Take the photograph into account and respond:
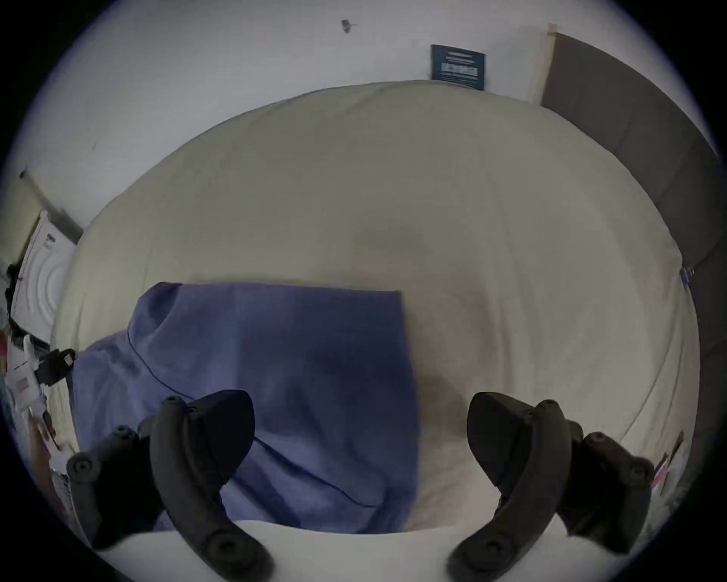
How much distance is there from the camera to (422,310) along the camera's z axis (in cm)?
12.2

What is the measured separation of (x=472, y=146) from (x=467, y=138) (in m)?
0.020

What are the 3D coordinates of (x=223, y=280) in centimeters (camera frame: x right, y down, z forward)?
(-11.1, -0.8, 14.6)

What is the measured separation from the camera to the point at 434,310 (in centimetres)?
12.1

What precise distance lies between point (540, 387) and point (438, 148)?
238 mm

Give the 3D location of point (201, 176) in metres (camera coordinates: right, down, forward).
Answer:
(-0.254, -0.179, 0.240)

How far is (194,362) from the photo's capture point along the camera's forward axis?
120 mm

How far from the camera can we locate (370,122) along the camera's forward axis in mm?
238

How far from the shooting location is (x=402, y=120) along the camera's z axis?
234 mm

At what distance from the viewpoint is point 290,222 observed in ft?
0.534

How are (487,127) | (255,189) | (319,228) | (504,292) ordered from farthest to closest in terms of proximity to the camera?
1. (487,127)
2. (255,189)
3. (319,228)
4. (504,292)

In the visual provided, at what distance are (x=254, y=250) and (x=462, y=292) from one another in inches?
6.10

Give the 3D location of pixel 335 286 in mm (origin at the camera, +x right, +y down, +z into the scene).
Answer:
(-18, -3, 134)

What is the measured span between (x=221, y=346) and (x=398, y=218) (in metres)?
0.155

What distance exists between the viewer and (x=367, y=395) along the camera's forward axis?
0.107 metres

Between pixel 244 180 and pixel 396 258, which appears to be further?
pixel 244 180

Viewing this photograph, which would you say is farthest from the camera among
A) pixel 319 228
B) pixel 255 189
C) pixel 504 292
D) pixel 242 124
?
pixel 242 124

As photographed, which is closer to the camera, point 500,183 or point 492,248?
point 492,248

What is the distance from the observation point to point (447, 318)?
0.118 m

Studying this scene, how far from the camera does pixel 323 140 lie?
0.224 metres

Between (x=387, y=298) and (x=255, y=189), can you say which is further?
(x=255, y=189)

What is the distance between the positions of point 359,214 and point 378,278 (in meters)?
0.058

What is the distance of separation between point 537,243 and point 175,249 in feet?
1.138
